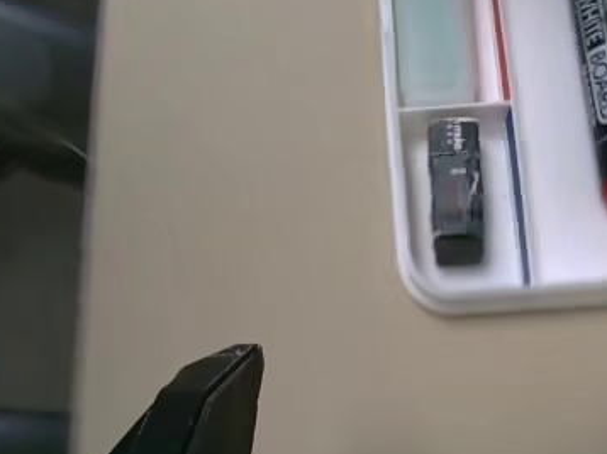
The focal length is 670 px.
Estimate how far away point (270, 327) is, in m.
0.20
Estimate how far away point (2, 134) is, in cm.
36.8
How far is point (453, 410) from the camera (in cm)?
20.0
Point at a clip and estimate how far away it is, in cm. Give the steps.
Position in the image: (455, 197)
Opposite edges: (431, 193), (483, 190)
Span in pixels = sqrt((483 - 431)**2 + (193 - 190)**2) = 52 px
Actual span ~ 1.6 cm
Depth = focal length * actual span / span in pixels = 670 * 1.6 / 52 = 20.6 cm
